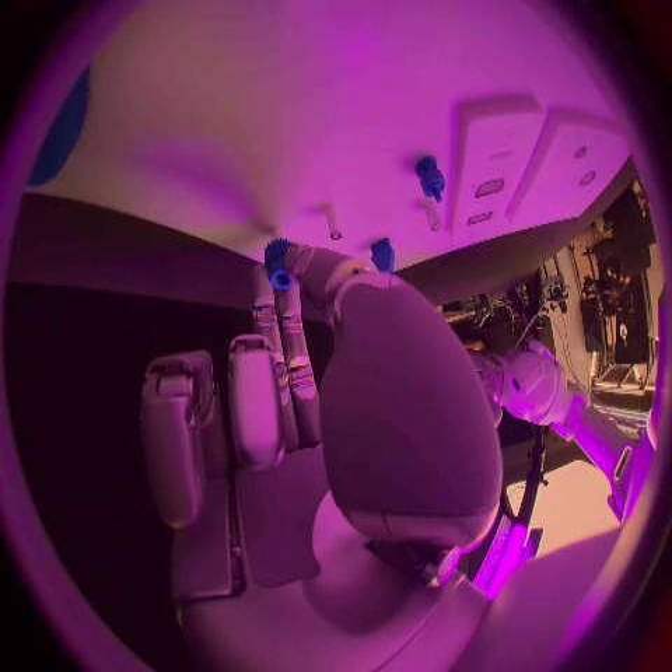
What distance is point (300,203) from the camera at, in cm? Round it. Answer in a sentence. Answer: In camera coordinates, point (300,203) has a depth of 11 cm.
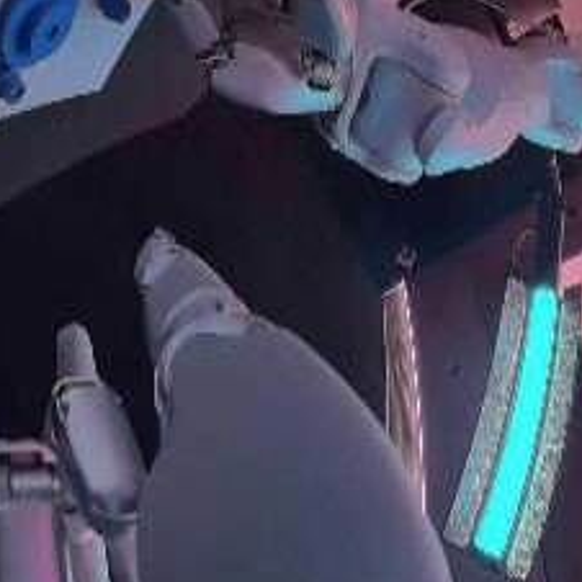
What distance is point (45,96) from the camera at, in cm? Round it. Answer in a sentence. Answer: In camera coordinates, point (45,96) has a depth of 24 cm.
